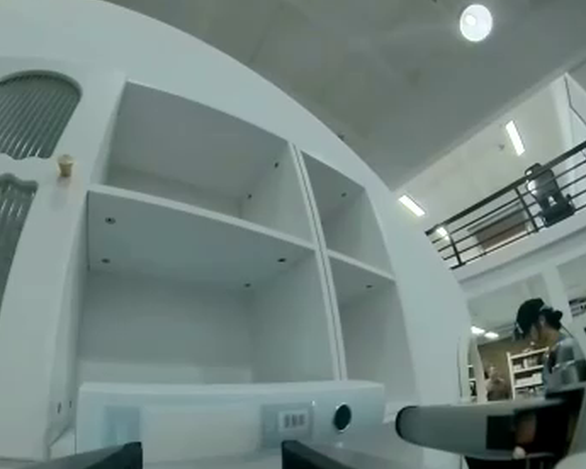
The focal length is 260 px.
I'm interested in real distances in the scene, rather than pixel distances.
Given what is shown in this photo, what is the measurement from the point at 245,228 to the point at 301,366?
266 mm

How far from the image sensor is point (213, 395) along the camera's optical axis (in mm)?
151

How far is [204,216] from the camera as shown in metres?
0.371

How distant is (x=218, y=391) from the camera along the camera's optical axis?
0.514ft

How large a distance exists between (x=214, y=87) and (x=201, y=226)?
115.9cm

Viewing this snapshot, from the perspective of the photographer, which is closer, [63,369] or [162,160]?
[63,369]

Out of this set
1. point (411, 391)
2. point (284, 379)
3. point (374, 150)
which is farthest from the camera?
point (374, 150)

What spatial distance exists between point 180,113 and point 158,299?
0.426 metres

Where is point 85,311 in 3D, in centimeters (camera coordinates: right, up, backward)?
(-38.8, -12.7, -36.5)

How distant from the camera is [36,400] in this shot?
0.112 m

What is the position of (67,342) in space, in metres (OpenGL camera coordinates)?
(-0.268, -0.116, -0.209)

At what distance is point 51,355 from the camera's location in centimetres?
14.2

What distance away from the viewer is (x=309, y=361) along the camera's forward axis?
425mm

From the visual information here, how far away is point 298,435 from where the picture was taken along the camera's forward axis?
0.176 meters

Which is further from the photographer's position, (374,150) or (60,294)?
(374,150)

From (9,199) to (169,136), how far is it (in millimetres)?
435

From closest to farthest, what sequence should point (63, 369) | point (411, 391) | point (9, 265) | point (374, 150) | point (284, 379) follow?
point (9, 265) → point (63, 369) → point (284, 379) → point (411, 391) → point (374, 150)

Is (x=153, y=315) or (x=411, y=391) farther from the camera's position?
(x=411, y=391)

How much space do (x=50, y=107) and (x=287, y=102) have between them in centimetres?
161.7

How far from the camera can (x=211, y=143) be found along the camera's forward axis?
633 mm

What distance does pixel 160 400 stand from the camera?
0.124 m

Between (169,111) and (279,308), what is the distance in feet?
1.648

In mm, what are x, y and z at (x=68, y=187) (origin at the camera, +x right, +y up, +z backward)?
(-260, 77, -244)
